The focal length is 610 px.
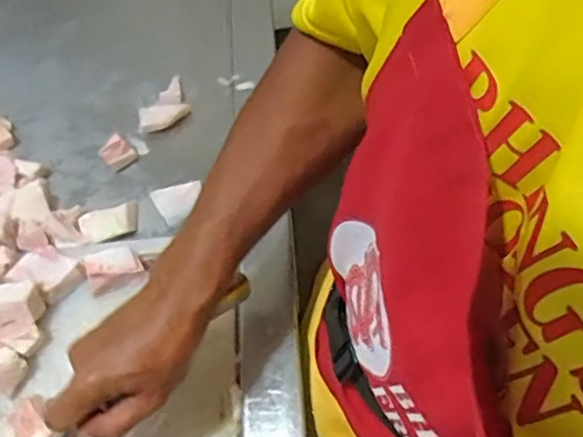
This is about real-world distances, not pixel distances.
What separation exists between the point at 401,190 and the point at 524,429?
4.18 inches

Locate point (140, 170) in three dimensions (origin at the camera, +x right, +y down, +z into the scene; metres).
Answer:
(-0.160, -0.051, 0.644)

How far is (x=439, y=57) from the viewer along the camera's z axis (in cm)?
23.1

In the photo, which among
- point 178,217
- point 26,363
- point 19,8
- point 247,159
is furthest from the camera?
point 19,8

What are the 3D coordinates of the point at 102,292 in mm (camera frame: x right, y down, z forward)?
(-171, 67, 553)

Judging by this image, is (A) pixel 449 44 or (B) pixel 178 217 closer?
(A) pixel 449 44

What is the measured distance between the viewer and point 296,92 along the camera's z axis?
0.41 m

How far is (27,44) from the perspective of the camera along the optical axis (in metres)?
0.77

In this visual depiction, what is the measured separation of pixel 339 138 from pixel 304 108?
0.03 m

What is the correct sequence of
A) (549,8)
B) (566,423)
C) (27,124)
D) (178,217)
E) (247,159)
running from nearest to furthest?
(549,8)
(566,423)
(247,159)
(178,217)
(27,124)

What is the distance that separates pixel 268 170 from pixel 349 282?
96mm

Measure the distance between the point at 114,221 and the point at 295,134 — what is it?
10.30 inches

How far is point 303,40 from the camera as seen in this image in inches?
16.21

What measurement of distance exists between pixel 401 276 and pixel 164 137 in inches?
17.01

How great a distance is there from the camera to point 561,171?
0.19 metres

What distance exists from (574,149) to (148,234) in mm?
467

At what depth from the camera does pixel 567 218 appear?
194 mm

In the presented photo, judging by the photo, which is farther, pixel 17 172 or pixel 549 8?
pixel 17 172

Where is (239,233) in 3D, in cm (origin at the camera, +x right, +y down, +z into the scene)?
(-3.5, 1.0, 41.2)

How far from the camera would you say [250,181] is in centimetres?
41.2

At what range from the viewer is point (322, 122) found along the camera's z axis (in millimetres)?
410

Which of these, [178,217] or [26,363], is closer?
[26,363]

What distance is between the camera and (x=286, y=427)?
1.633 ft
